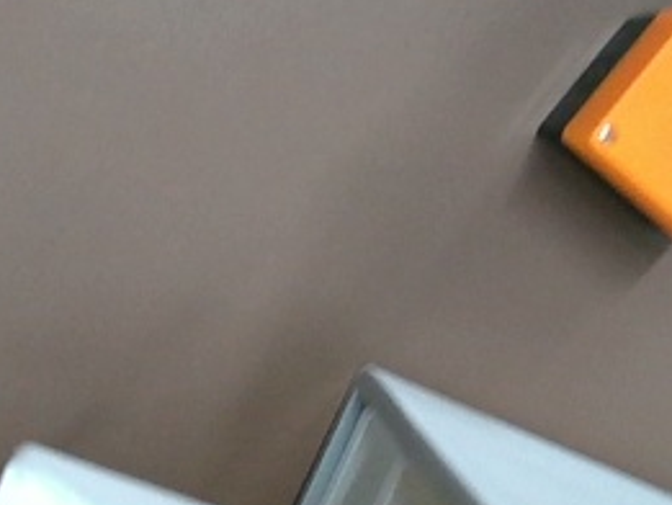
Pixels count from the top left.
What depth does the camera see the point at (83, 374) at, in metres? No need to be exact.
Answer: approx. 0.47 m
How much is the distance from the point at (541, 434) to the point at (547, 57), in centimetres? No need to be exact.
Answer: approx. 19 cm
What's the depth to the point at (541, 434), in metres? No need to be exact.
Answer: approx. 0.51 m
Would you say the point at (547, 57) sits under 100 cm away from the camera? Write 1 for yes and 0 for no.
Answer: 1
